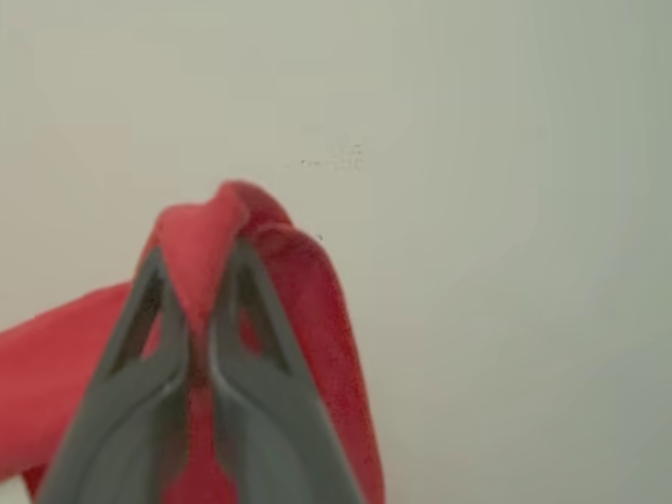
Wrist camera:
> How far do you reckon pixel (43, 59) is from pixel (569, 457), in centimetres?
Approximately 24.0 cm.
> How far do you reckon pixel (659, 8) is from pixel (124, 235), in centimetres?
Approximately 20.0 cm.
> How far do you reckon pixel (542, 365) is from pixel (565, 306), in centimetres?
Approximately 2.2 cm.
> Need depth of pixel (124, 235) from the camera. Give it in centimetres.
Approximately 26.9 cm.
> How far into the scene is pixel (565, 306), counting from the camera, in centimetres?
Approximately 27.4 cm.
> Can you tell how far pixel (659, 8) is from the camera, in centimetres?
Approximately 26.1 cm.
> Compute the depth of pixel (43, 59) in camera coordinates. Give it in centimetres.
Approximately 26.0 cm.
